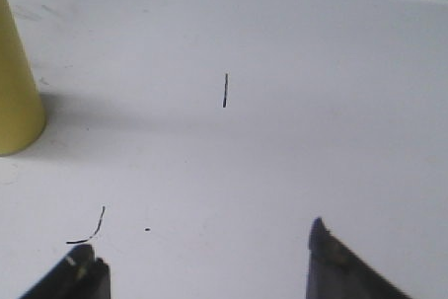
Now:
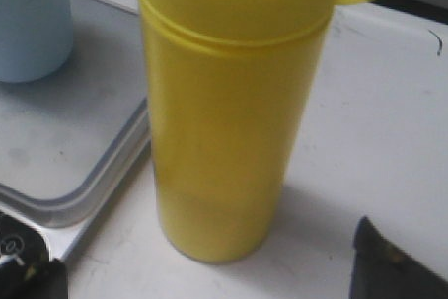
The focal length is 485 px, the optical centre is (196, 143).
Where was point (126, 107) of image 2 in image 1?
out of view
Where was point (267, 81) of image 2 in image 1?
out of view
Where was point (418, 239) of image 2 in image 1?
[143, 105]
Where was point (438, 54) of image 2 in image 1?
out of view
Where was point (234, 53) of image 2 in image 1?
out of view
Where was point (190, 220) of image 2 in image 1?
out of view
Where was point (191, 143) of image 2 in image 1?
out of view
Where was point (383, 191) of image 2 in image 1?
[119, 83]
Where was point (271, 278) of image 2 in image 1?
[51, 152]
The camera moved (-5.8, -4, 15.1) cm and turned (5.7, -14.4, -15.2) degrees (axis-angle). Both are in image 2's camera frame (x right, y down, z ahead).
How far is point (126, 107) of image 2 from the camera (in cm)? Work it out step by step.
In image 1: out of view, so can't triangulate
Depth: about 26.7 cm
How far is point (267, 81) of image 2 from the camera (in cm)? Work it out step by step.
In image 1: out of view, so can't triangulate
Depth: about 15.0 cm
